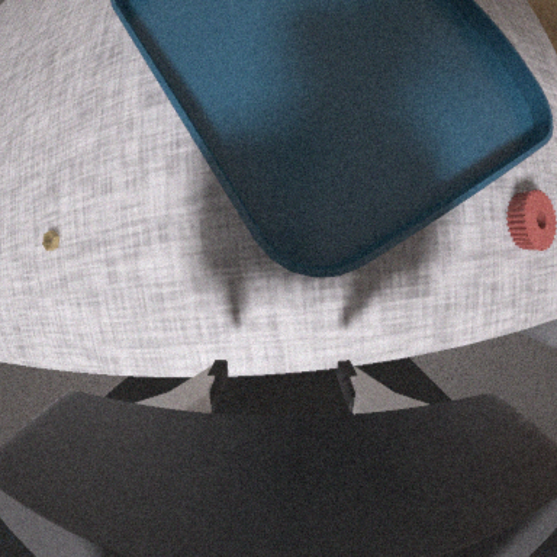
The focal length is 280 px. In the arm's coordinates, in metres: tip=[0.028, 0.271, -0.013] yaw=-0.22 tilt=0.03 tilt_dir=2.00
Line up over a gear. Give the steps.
Gear: at (525, 221)
Where the gripper would land: (283, 348)
Offset right in the image ≈ 0.155 m
Offset up in the image ≈ 0.081 m
Image right, in the arm's axes = (cos(yaw), sin(yaw)) = (cos(-0.22), sin(-0.22)) = (0.976, -0.218)
Image up, in the arm's axes = (-sin(yaw), cos(yaw)) = (0.218, 0.976)
Move = offset right × image right + offset up × image up = 0.155 × (0.976, -0.218) + 0.081 × (0.218, 0.976) = (0.169, 0.045) m
Target = tip + move = (0.028, 0.271) + (0.169, 0.045) = (0.197, 0.316) m
Length of the move = √(0.169² + 0.045²) = 0.175 m
Lined up already (within 0.02 m)? 0.175 ≥ 0.02, so no
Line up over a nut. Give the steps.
Nut: at (48, 241)
Where the gripper would land: (283, 348)
Offset right in the image ≈ -0.171 m
Offset up in the image ≈ 0.067 m
Image right, in the arm's axes = (cos(yaw), sin(yaw)) = (cos(-0.22), sin(-0.22)) = (0.976, -0.218)
Image up, in the arm's axes = (-sin(yaw), cos(yaw)) = (0.218, 0.976)
Move = offset right × image right + offset up × image up = -0.171 × (0.976, -0.218) + 0.067 × (0.218, 0.976) = (-0.152, 0.103) m
Target = tip + move = (0.028, 0.271) + (-0.152, 0.103) = (-0.124, 0.374) m
Length of the move = √((-0.152)² + 0.103²) = 0.184 m
Lined up already (within 0.02 m)? 0.184 ≥ 0.02, so no
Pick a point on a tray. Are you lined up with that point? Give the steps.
Tray: at (343, 113)
Where the gripper would land: (283, 348)
Offset right in the image ≈ 0.034 m
Offset up in the image ≈ 0.136 m
Image right, in the arm's axes = (cos(yaw), sin(yaw)) = (cos(-0.22), sin(-0.22)) = (0.976, -0.218)
Image up, in the arm's axes = (-sin(yaw), cos(yaw)) = (0.218, 0.976)
Move = offset right × image right + offset up × image up = 0.034 × (0.976, -0.218) + 0.136 × (0.218, 0.976) = (0.063, 0.125) m
Target = tip + move = (0.028, 0.271) + (0.063, 0.125) = (0.091, 0.396) m
Length of the move = √(0.063² + 0.125²) = 0.140 m
Lined up (within 0.02 m)? 0.140 ≥ 0.02, so no
